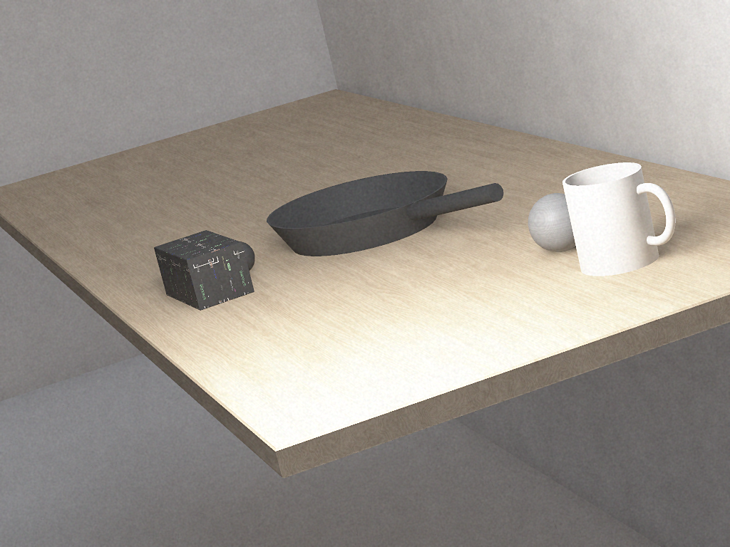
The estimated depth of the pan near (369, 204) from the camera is 256 cm.
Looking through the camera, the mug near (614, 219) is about 201 cm away.
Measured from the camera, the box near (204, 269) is 228 cm away.
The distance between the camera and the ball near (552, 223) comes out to 212 cm.
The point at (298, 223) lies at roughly 253 cm from the camera.
